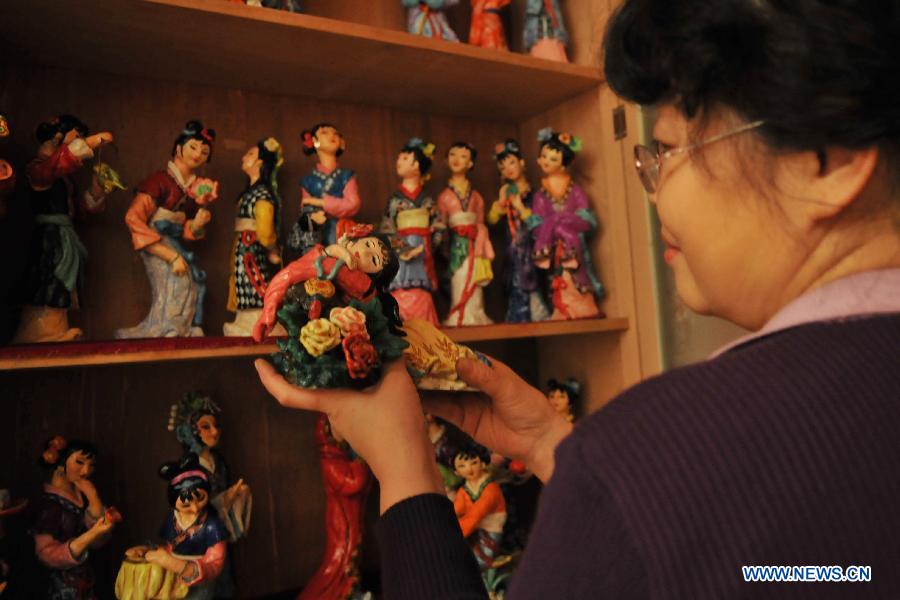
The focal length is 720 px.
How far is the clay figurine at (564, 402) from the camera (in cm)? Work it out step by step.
Edges: (571, 378), (571, 421)
True size: about 9.2 cm
Apparent size = 421 - 378 = 43 px
Distance from the camera = focal length * true size / apparent size = 720 * 9.2 / 43 = 154.0 cm
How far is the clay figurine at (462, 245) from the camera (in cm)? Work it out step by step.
Edges: (460, 141), (471, 325)
True size: about 38.0 cm
Apparent size = sqrt((471 - 460)^2 + (325 - 141)^2) = 184 px
Distance from the camera = focal length * true size / apparent size = 720 * 38.0 / 184 = 148.7 cm
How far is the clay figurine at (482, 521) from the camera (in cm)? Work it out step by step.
Edges: (456, 451), (502, 599)
True size: about 29.4 cm
Apparent size = sqrt((502 - 456)^2 + (599 - 451)^2) = 155 px
Distance from the camera = focal length * true size / apparent size = 720 * 29.4 / 155 = 136.6 cm
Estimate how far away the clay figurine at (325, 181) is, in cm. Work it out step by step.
Edges: (320, 123), (303, 253)
True size: about 24.0 cm
Apparent size = sqrt((320 - 303)^2 + (253 - 123)^2) = 131 px
Distance from the camera = focal length * true size / apparent size = 720 * 24.0 / 131 = 131.9 cm
